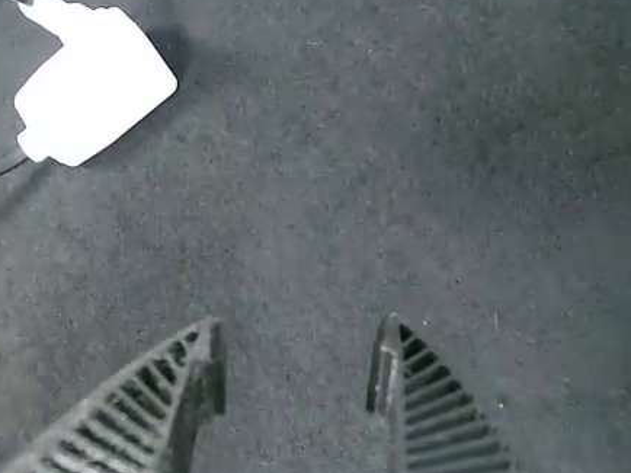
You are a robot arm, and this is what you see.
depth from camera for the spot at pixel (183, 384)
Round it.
11 centimeters
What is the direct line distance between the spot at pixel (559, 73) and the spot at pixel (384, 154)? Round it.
5 centimeters
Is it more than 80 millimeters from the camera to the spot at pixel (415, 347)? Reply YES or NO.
YES
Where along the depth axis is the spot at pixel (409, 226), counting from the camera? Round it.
20 centimeters
